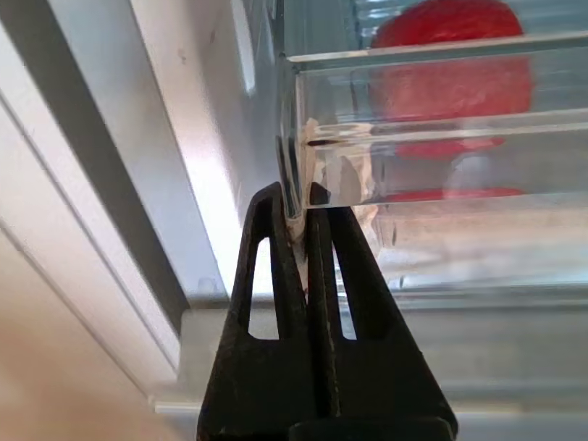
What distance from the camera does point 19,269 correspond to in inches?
12.08

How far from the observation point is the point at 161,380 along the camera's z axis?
0.46 metres

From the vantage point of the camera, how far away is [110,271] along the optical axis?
12.51 inches

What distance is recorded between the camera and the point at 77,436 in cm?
61.0

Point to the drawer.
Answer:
[516, 132]

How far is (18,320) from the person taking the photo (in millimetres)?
361

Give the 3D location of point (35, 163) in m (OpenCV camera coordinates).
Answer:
(-0.138, -0.030, 0.239)

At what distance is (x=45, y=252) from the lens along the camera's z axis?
0.967ft

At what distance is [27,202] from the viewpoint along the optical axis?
25.9cm

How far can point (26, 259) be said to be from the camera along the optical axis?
299 millimetres

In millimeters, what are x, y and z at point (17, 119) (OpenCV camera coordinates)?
(-134, -49, 217)
